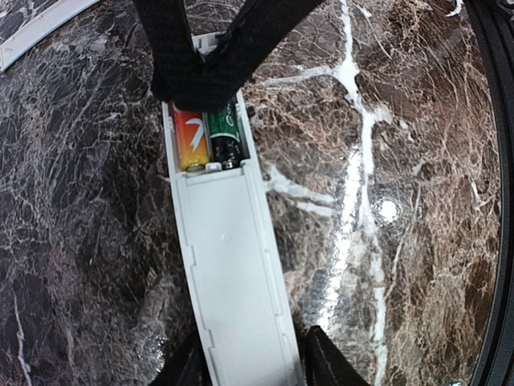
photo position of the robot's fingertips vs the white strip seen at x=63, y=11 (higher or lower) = lower
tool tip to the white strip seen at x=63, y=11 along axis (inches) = 3.8
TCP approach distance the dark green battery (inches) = 1.1
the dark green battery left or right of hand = left
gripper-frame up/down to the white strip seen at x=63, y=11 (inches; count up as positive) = 5.7
